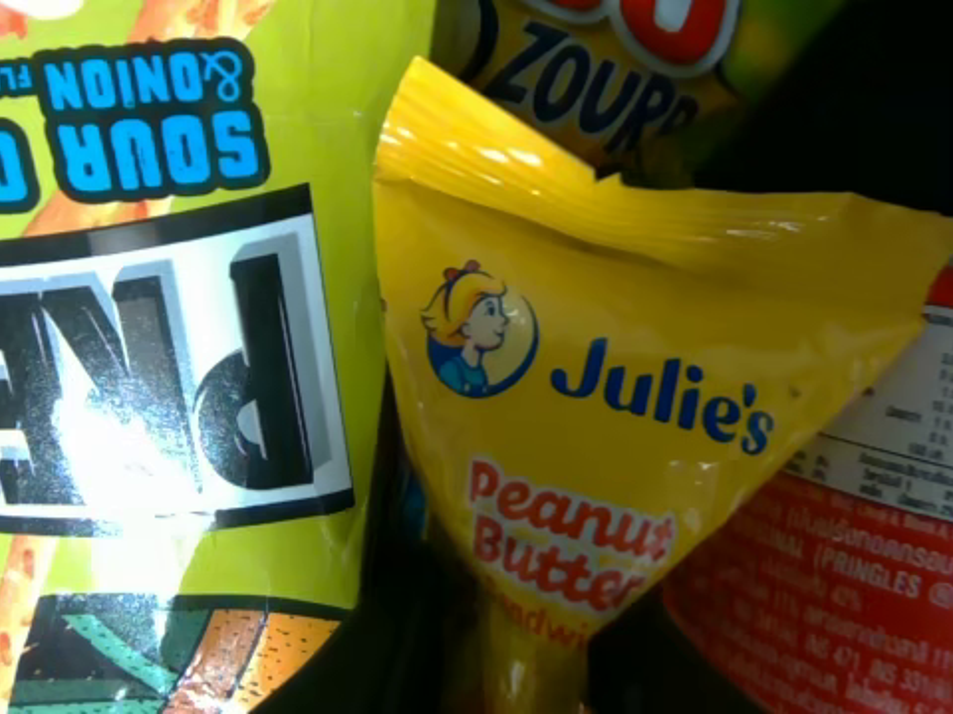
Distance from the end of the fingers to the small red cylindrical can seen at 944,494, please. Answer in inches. about 2.3 in
